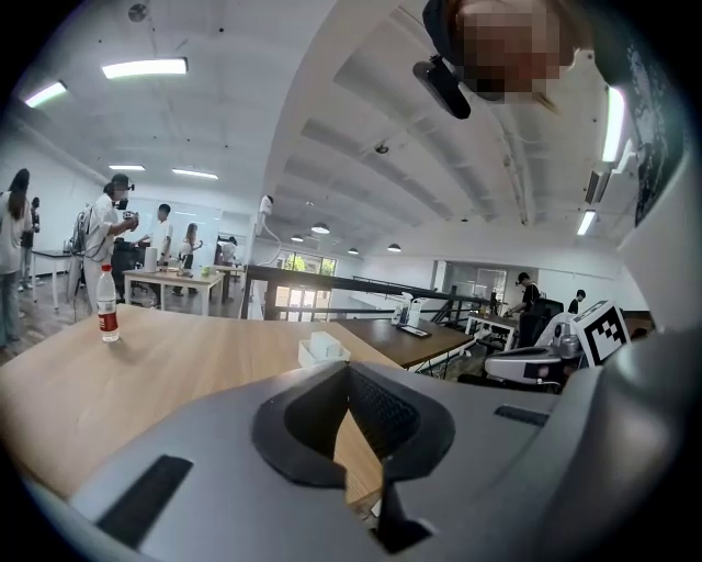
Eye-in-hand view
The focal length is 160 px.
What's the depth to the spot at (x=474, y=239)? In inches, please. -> 174.1 inches.
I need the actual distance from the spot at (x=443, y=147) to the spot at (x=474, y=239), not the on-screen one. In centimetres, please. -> 333.8 centimetres.
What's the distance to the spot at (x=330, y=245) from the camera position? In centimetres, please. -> 578.9 centimetres.
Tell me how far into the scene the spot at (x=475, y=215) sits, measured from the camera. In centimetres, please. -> 435.4 centimetres.
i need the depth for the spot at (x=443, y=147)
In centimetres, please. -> 225.0 centimetres.
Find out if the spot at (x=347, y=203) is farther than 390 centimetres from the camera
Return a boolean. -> True
